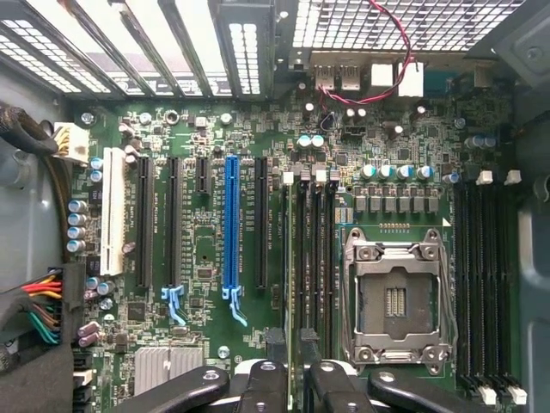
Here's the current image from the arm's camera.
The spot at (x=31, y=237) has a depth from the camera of 21.3cm.
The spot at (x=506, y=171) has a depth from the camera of 23.2cm.
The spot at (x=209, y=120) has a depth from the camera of 24.7cm.
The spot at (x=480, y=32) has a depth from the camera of 19.3cm.
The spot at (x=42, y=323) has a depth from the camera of 20.3cm.
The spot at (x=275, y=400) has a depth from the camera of 7.9cm.
